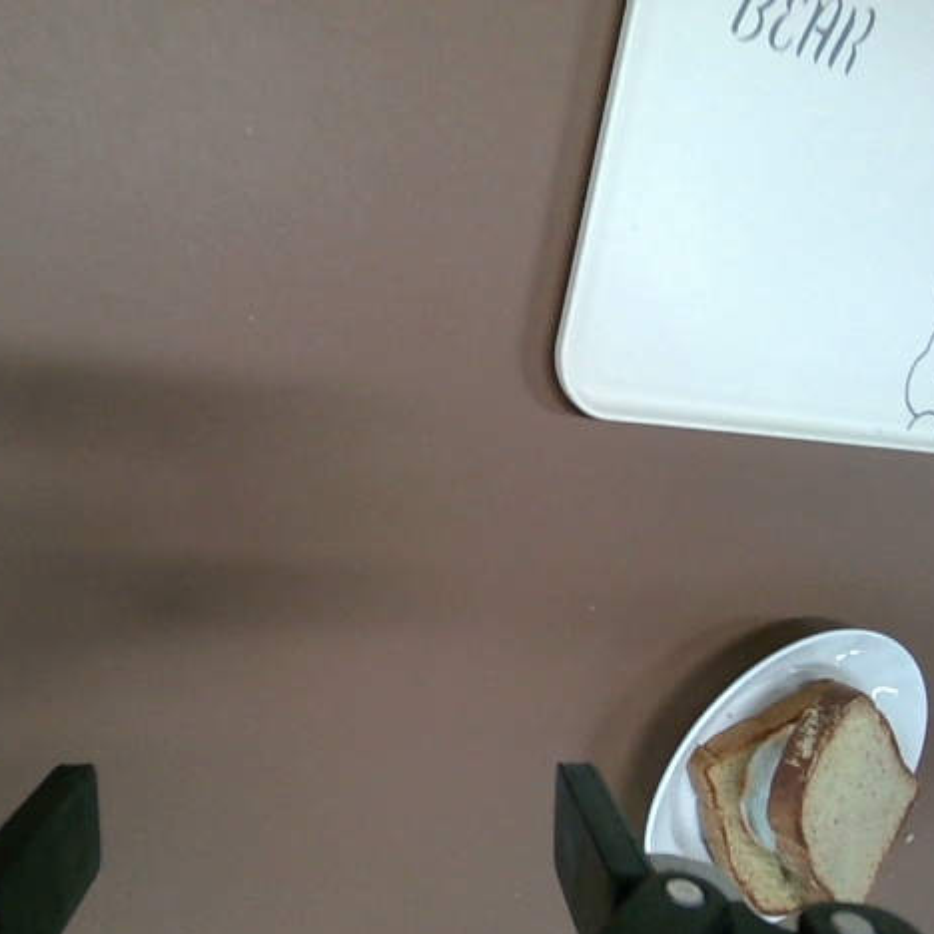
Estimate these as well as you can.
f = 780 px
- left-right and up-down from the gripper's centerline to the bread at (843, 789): 0.28 metres right, 0.14 metres down
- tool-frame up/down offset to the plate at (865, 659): 0.07 metres down
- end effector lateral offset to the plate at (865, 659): 0.31 metres right
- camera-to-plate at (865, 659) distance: 0.47 metres
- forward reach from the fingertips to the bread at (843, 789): 0.27 metres
